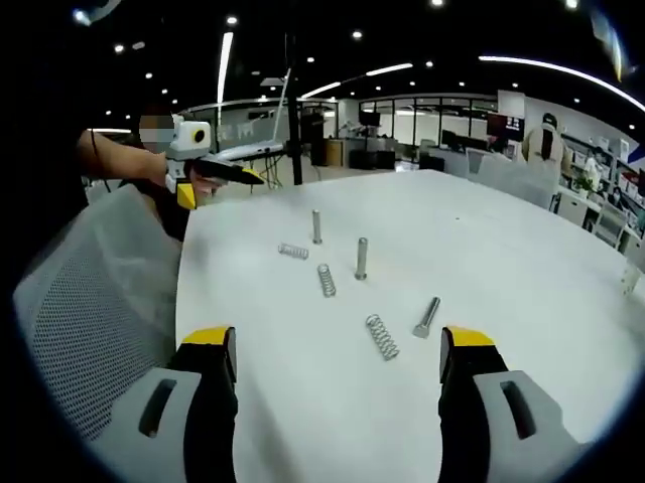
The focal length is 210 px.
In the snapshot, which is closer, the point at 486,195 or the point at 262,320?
the point at 262,320

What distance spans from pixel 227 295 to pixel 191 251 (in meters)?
0.175

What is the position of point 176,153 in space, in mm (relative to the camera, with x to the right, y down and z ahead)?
(-254, -142, 267)

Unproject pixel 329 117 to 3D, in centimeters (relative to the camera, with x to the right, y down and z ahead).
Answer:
(-4.0, -360.2, 562.0)

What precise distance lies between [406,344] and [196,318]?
0.240 m

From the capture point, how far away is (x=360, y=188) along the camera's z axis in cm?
70.4

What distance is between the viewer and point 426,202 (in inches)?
22.89

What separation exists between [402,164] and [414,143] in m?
0.753

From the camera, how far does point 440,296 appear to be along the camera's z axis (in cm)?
24.2

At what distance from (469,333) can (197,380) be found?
0.173m

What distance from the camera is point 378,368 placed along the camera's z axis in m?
0.163

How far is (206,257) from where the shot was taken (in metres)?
0.334

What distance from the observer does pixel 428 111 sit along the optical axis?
187.69 inches

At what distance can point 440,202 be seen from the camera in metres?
0.586

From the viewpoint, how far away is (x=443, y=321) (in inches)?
8.05

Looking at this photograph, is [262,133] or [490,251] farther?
[262,133]

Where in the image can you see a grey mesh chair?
(90, 292)

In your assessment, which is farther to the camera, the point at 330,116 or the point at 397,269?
the point at 330,116
